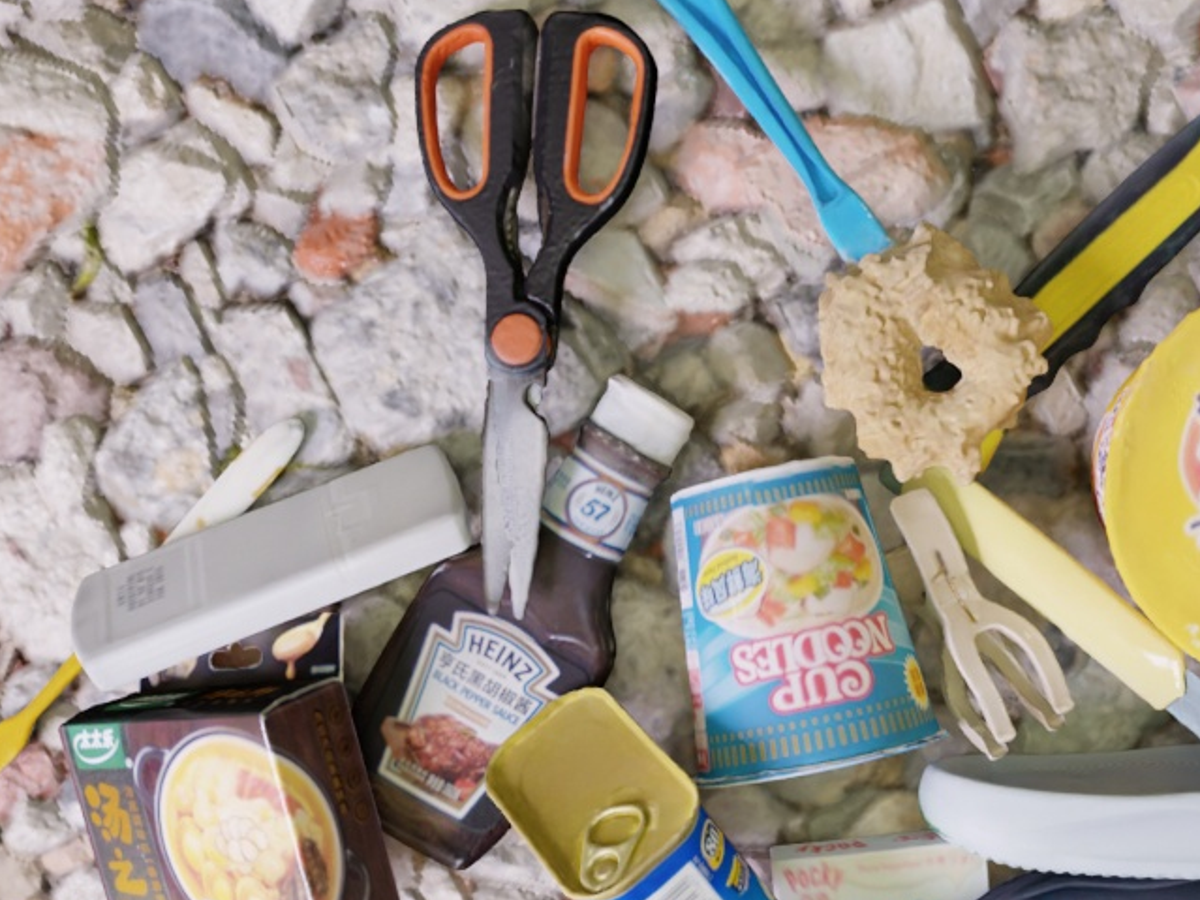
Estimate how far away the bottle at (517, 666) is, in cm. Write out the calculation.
Edge pixels: (670, 401), (386, 831)
True span ≈ 19.7 cm
Span in the image = √((670 − 386)² + (831 − 401)²) = 515 px
Focal length ≈ 1720 px
Depth = focal length × true span ÷ span in the image = 1720 × 19.7 ÷ 515 = 65.8 cm
